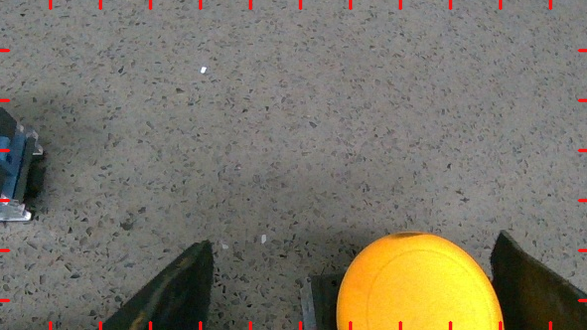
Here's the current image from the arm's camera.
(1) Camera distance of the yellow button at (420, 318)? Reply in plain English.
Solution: The estimated depth of the yellow button at (420, 318) from the camera is 8.1 cm.
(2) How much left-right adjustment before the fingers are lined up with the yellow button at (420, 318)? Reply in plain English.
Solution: I need to move sideways to line up with the yellow button at (420, 318), and the move is 1.4 cm to the right.
